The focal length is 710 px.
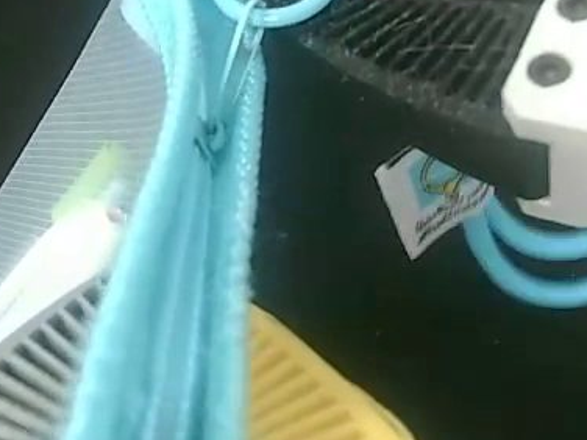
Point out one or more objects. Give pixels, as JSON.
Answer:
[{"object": "bright blue zipper band", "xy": [172, 323]}]

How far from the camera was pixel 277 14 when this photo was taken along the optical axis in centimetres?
14.2

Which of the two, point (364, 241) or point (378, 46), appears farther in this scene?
point (364, 241)

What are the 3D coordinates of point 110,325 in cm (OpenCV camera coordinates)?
(-2.5, 1.4, 9.5)

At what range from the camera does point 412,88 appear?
0.12 metres

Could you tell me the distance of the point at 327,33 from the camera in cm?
13.9

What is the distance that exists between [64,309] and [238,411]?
30mm

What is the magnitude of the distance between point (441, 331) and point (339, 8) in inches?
5.38

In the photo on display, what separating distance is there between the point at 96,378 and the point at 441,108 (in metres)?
0.07

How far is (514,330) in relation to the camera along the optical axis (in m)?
0.24

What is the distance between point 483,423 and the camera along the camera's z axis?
0.763 ft

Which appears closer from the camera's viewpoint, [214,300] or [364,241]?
[214,300]

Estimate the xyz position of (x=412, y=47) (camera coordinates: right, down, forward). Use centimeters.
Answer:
(2.1, -3.0, 12.6)

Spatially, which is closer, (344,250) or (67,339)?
(67,339)

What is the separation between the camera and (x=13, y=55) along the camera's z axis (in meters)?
0.32

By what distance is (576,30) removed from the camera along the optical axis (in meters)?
0.10

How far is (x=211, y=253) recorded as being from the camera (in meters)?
0.11
